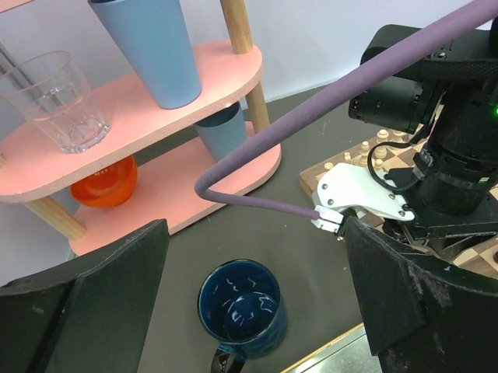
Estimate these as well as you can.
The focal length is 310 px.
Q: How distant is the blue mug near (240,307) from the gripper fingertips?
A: 10 inches
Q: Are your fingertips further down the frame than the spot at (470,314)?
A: no
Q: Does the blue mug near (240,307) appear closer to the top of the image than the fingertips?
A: no
